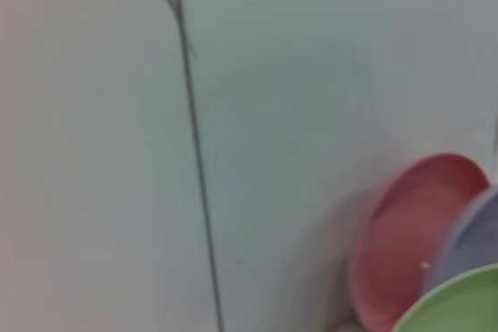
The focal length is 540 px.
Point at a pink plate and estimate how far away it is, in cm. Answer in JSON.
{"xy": [416, 208], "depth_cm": 54.6}
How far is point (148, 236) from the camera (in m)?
0.419
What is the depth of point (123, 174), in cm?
39.1
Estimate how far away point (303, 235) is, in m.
0.523
